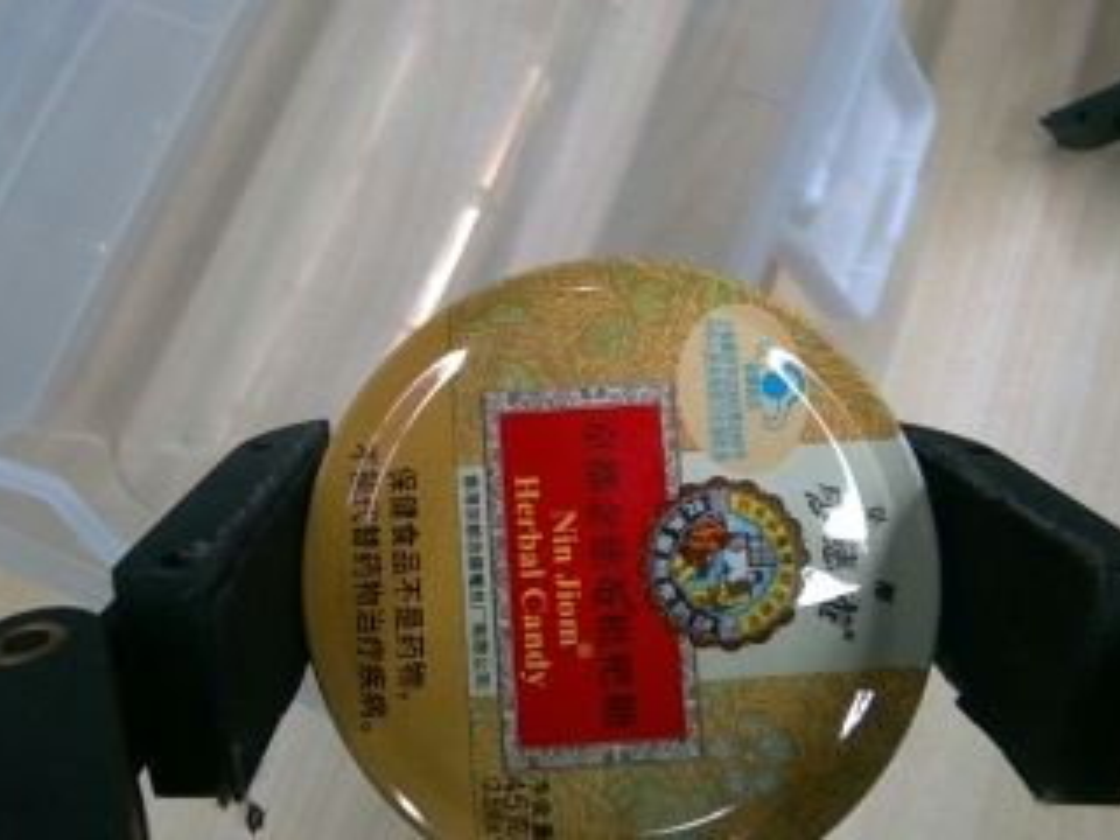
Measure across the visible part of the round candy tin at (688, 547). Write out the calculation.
Actual span ≈ 6.6 cm
Endpoints: (309, 547), (932, 547)
Span in pixels = 932 - 309 = 623 px
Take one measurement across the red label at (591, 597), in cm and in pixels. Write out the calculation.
Actual span ≈ 3.4 cm
Endpoints: (578, 410), (603, 745)
Span in pixels = √((603 - 578)² + (745 - 410)²) = 336 px
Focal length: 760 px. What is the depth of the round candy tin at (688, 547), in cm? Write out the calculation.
Distance from the camera = focal length × actual span / span in pixels = 760 × 6.6 / 623 = 8.1 cm
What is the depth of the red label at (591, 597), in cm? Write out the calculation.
Distance from the camera = focal length × actual span / span in pixels = 760 × 3.4 / 336 = 7.7 cm
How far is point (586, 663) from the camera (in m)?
0.078
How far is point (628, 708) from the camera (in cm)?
7.7
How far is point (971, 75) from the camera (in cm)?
27.0
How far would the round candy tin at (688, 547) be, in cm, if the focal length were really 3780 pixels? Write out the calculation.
Distance from the camera = focal length × actual span / span in pixels = 3780 × 6.6 / 623 = 40.0 cm
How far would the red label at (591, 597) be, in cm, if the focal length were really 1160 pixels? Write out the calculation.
Distance from the camera = focal length × actual span / span in pixels = 1160 × 3.4 / 336 = 11.7 cm
